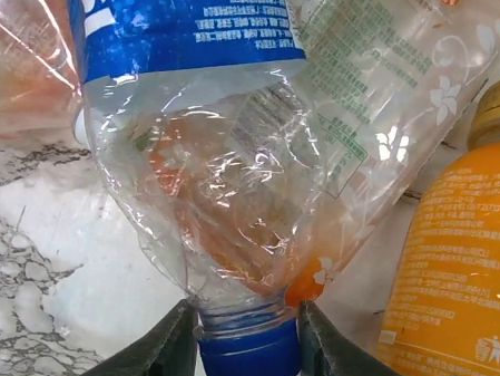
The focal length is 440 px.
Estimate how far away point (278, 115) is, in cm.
13.0
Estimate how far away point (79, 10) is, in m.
0.116
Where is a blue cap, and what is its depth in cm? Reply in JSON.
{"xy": [257, 362], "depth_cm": 12.7}
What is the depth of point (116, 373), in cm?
8.6
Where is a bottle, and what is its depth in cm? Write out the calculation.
Pixel: (201, 126)
Edges: (113, 196), (321, 158)
Size in pixels = sqrt((321 - 113)^2 + (196 - 158)^2) = 211 px
Real size: about 6.4 cm
Depth = focal length * real size / size in pixels = 440 * 6.4 / 211 = 13.3 cm
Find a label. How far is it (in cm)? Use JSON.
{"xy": [134, 27], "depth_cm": 10.9}
